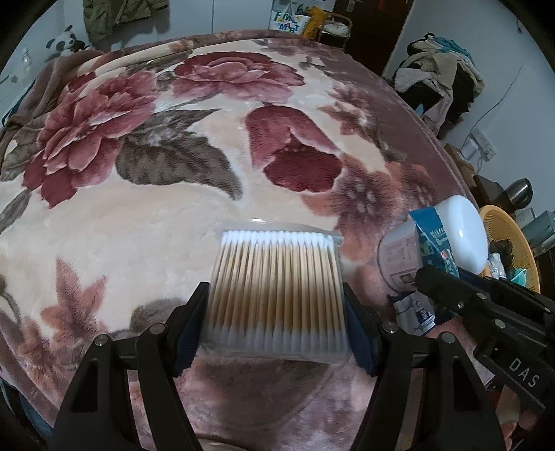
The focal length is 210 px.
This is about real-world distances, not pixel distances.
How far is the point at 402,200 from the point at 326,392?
0.330 metres

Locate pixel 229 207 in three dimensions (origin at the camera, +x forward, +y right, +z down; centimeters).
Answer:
(29.1, -6.6, -3.5)

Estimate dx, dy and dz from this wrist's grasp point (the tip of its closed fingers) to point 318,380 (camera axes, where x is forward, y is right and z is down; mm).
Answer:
(69, 48, 136)

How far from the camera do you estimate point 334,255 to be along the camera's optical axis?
0.119 m

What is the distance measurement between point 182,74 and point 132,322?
668 mm

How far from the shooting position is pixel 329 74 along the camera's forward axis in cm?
55.2

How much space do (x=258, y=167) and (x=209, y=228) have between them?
5.24 inches

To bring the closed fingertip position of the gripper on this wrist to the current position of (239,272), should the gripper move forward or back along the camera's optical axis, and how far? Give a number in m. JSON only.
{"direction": "back", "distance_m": 0.021}

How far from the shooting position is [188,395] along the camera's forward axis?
0.182m

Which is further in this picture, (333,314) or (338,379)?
(338,379)

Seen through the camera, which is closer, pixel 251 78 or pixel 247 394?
pixel 247 394

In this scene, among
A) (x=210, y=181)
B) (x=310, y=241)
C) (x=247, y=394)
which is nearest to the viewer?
(x=310, y=241)

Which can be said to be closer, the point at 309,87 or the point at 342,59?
the point at 309,87

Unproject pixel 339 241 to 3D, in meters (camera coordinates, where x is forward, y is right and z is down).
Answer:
(0.128, 0.039, 0.006)

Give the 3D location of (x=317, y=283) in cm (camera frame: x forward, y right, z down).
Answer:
(10.7, 2.1, 2.7)

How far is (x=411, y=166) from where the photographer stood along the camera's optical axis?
387 mm

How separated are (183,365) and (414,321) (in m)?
0.300

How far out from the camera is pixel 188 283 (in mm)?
245

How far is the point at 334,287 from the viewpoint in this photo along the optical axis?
10.7 cm

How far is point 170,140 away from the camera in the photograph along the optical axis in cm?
34.8

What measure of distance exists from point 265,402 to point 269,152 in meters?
0.371

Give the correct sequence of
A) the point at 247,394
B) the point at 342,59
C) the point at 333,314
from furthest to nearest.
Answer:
the point at 342,59
the point at 247,394
the point at 333,314

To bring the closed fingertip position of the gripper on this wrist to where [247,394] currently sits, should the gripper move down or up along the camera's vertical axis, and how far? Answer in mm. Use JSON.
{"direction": "down", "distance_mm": 149}

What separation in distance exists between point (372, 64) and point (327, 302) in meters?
2.617

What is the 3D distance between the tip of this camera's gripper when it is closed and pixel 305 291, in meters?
0.031

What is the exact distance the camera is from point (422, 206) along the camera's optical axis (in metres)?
0.341

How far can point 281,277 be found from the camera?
4.25 inches
